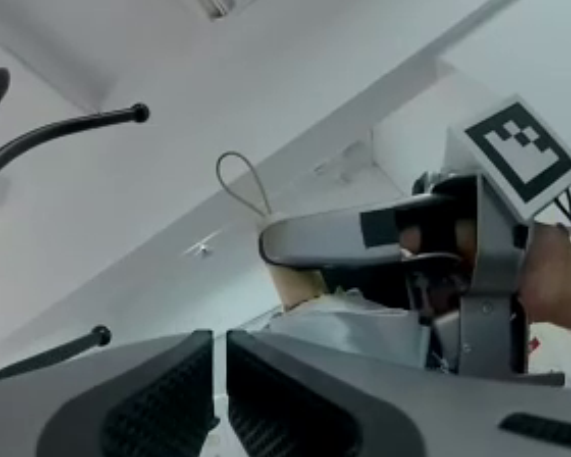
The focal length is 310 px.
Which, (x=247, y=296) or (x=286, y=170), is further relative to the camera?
(x=247, y=296)

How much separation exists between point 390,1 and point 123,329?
4.091 meters

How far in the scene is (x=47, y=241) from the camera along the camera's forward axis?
1.613 m

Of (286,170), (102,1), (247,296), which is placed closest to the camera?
(286,170)

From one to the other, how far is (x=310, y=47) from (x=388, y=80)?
0.416m

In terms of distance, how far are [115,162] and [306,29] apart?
128.0cm

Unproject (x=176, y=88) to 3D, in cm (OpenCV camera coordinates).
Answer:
(-61.7, -81.0, 158.3)

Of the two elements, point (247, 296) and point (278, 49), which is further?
point (247, 296)

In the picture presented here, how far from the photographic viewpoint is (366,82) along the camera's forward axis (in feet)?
3.467

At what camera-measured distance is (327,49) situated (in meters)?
1.206

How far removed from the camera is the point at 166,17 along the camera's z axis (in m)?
1.642

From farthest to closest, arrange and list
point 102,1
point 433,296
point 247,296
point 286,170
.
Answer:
point 247,296, point 102,1, point 286,170, point 433,296

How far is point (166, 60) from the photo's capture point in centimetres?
179.7

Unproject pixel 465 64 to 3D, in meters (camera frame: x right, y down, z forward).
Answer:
(0.672, -0.558, 0.968)

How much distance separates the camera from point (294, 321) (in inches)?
6.60

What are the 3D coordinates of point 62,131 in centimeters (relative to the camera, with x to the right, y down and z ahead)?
(-19.1, -8.1, 21.2)

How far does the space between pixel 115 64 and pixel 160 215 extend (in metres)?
1.435

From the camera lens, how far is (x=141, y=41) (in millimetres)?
1722

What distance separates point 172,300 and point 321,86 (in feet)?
9.935

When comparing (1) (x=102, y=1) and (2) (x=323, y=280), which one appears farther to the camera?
(1) (x=102, y=1)

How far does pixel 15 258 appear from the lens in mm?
1806

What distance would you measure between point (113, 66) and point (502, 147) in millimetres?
2399

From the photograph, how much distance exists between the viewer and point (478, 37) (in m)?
0.969
